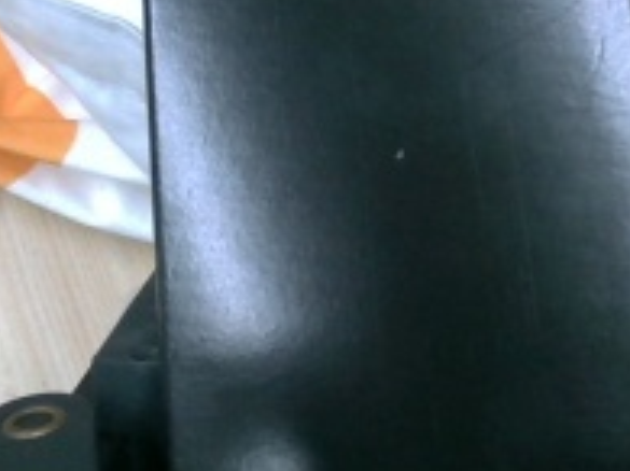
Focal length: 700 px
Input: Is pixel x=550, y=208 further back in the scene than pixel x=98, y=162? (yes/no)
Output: No
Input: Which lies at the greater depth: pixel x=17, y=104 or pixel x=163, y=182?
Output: Pixel x=17, y=104
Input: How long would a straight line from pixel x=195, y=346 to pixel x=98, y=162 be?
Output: 6.1 inches
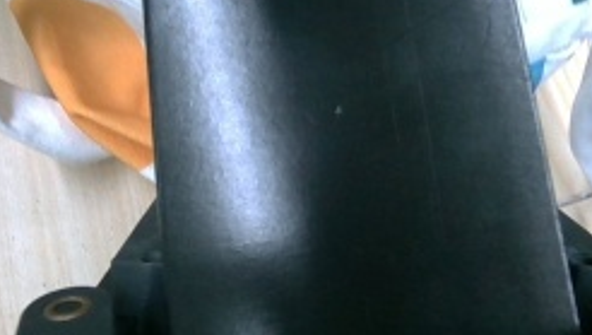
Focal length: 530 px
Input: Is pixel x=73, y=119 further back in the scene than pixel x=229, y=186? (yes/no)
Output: Yes
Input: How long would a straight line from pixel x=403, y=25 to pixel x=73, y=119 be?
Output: 6.3 inches
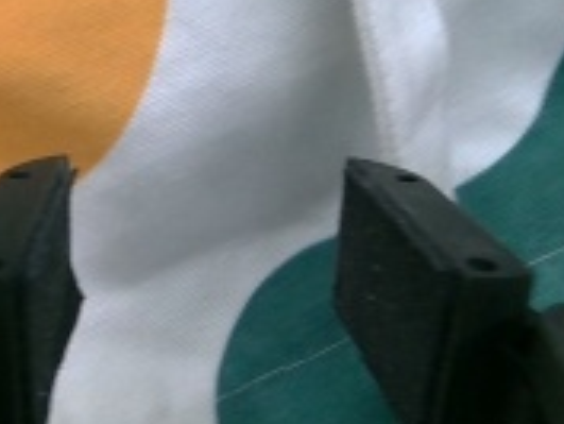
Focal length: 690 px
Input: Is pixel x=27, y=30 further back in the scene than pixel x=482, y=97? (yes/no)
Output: No
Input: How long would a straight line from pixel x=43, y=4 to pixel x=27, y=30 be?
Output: 0.2 inches
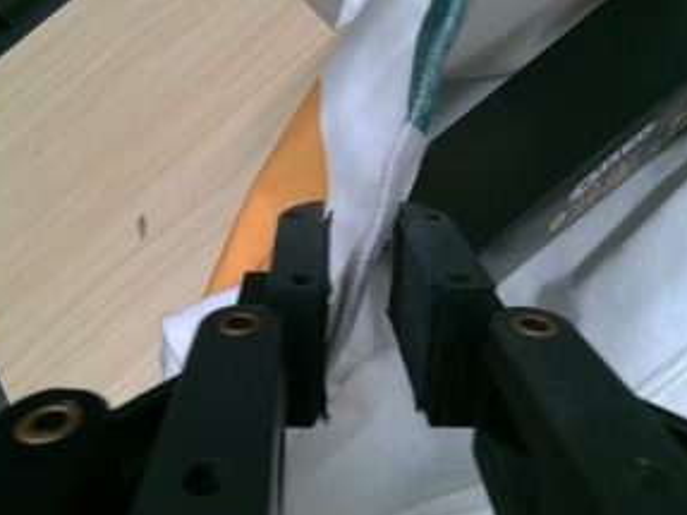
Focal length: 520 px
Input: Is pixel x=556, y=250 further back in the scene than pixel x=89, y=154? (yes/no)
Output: No
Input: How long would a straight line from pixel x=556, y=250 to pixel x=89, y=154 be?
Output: 10.9 inches
